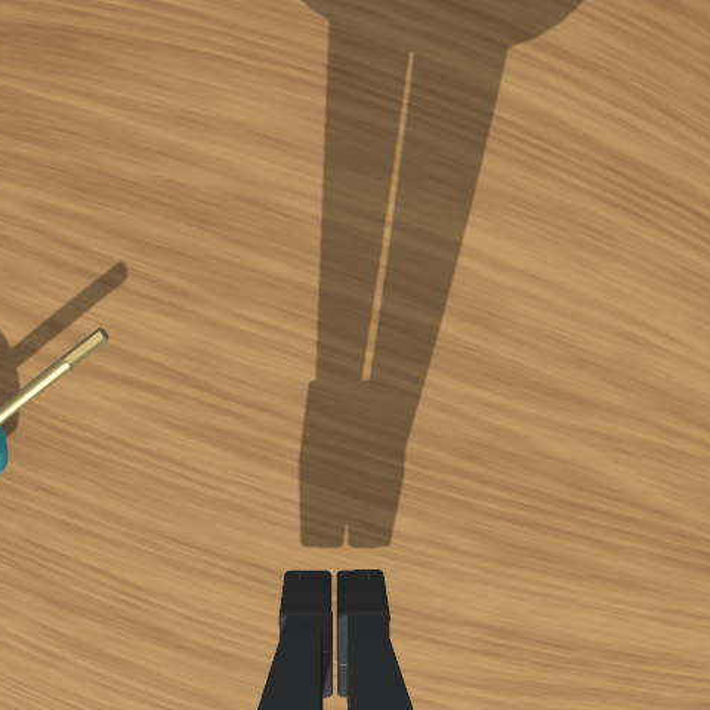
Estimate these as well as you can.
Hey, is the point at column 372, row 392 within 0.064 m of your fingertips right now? Yes
